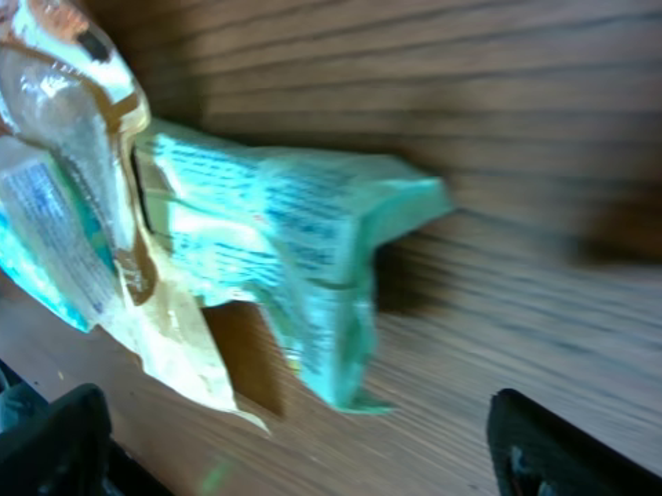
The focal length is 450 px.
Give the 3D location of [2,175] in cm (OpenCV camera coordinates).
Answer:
(-11.8, -2.6, 15.4)

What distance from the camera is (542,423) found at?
0.259ft

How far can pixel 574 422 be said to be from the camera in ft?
0.42

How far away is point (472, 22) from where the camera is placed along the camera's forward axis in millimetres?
98

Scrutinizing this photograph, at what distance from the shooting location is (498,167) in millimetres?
109

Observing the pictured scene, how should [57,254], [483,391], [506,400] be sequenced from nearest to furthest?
[506,400]
[483,391]
[57,254]

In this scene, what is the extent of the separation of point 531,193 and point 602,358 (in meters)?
0.05

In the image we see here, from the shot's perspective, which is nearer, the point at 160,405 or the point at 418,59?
the point at 418,59

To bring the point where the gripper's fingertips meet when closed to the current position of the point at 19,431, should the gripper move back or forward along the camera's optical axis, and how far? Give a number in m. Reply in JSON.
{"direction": "back", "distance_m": 0.025}

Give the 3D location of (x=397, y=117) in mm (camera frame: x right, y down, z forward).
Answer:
(17, -34, 117)

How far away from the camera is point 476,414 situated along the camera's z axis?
148 mm

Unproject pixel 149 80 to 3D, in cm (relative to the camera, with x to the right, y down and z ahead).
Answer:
(-6.9, -6.4, 16.6)

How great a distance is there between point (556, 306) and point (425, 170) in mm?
48

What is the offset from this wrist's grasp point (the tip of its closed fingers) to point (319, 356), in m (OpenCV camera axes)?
(0.002, -0.006, 0.023)

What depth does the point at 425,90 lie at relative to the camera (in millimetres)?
110

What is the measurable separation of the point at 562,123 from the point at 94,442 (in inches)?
4.69

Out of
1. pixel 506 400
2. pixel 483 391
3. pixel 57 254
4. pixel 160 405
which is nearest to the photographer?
pixel 506 400

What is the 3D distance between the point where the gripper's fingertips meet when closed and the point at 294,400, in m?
0.12

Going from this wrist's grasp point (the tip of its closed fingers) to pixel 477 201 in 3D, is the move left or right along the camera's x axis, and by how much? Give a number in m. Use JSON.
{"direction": "right", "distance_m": 0.042}

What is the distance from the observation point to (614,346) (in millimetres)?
112

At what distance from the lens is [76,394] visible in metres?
0.09

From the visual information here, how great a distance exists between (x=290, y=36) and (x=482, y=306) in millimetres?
93

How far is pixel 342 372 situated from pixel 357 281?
0.03m

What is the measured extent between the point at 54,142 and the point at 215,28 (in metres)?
0.08

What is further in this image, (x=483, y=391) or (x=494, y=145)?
(x=483, y=391)

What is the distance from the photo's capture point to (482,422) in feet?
0.49

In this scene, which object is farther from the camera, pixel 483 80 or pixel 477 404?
pixel 477 404
